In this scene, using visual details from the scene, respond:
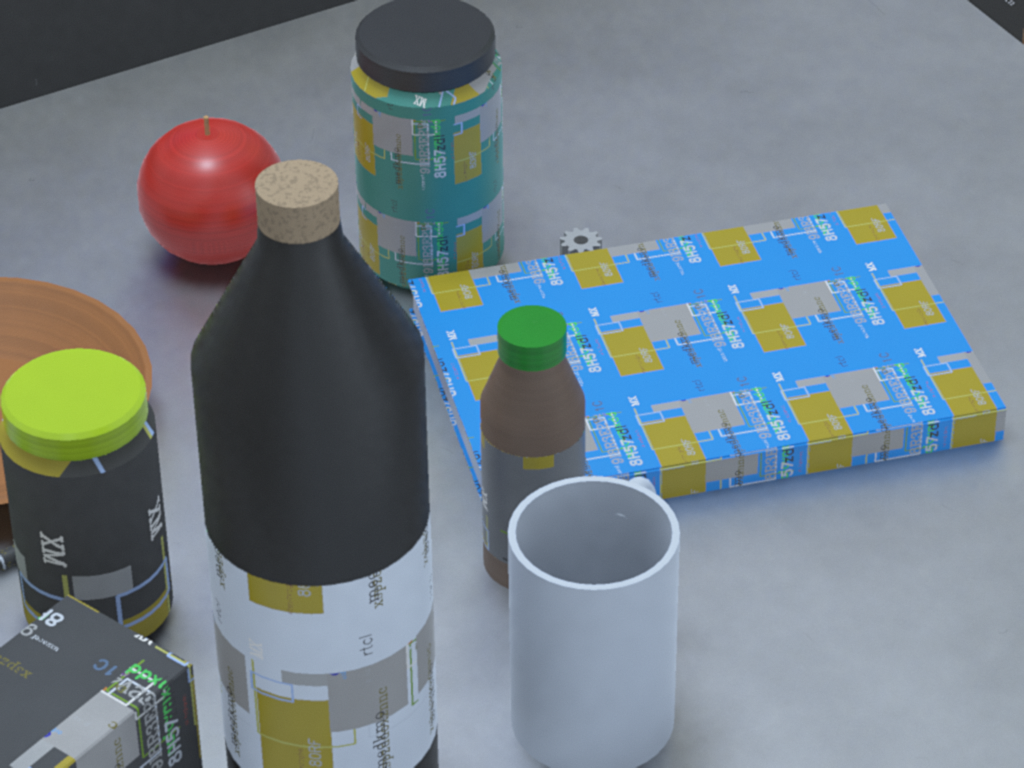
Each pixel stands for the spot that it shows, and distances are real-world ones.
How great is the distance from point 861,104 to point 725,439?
31.9 centimetres

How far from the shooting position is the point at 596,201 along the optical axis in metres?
1.69

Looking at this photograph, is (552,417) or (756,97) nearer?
(552,417)

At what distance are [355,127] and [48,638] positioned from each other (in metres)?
0.37

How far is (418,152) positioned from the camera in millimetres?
1575

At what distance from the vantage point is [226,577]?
1254mm

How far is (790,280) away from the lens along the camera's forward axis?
1.61m

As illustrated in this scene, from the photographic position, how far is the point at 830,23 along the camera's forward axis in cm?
182.5

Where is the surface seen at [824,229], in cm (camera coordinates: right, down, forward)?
(15.8, -7.8, 164.0)

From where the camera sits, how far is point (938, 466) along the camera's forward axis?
1525 millimetres

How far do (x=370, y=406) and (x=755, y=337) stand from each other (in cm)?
41.7

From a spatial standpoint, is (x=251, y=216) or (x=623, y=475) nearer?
(x=623, y=475)

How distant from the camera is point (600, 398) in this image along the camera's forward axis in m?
1.54

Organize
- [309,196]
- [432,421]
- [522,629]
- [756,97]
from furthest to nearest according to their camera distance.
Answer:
[756,97]
[432,421]
[522,629]
[309,196]

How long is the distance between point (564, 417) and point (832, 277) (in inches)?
10.05

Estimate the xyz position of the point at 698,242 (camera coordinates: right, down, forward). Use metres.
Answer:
(0.094, -0.071, 1.633)

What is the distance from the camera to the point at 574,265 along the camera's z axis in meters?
1.62
